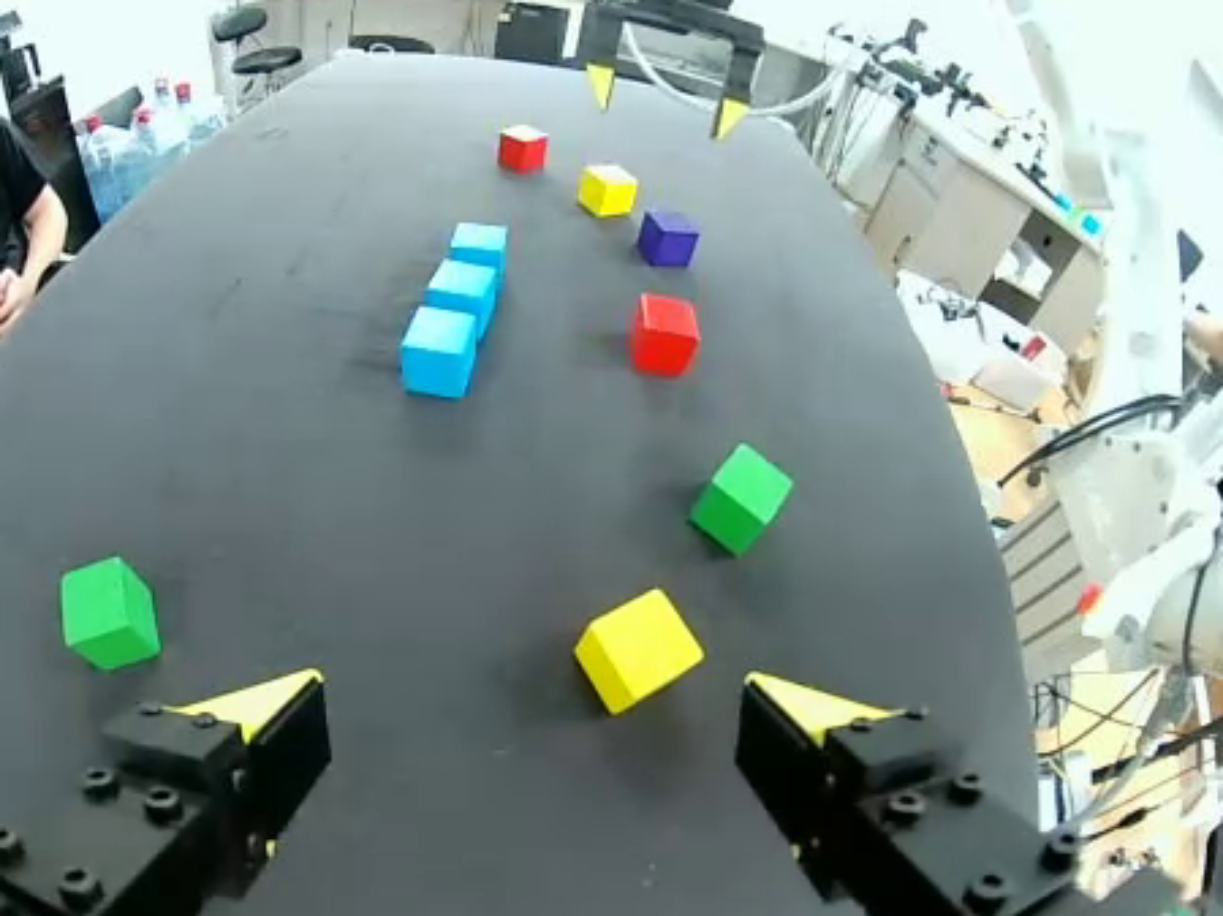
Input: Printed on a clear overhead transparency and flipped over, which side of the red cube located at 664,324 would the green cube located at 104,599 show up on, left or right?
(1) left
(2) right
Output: (2) right
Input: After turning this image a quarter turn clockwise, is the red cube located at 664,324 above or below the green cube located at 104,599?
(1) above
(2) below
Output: (2) below
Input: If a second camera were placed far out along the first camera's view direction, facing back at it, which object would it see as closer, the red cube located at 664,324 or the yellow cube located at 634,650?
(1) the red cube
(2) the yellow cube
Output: (1) the red cube
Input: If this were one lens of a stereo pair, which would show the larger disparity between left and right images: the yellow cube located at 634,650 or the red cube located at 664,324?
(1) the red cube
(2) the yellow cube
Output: (2) the yellow cube
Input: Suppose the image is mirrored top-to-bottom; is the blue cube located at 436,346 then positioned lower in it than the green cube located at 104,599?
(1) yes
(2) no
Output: (1) yes
